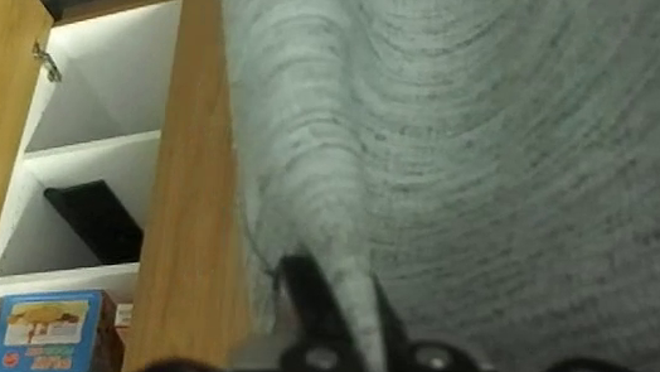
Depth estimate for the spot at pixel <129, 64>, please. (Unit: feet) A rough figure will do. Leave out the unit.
5
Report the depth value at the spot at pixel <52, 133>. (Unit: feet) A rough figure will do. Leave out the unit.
5
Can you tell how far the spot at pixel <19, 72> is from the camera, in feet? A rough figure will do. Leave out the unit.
5
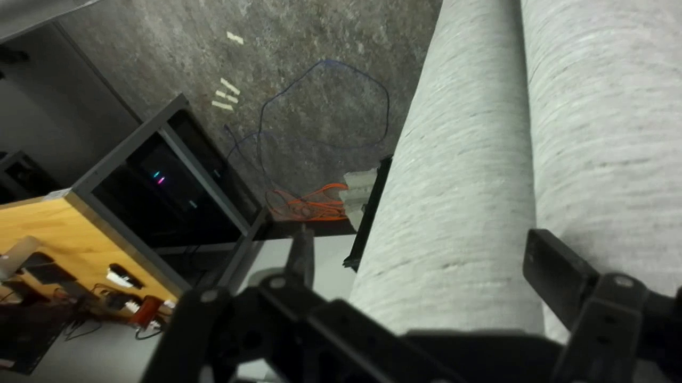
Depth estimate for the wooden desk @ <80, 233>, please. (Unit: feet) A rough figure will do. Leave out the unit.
6
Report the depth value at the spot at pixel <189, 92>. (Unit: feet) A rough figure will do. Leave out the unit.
7
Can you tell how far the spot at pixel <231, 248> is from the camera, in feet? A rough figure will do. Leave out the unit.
8
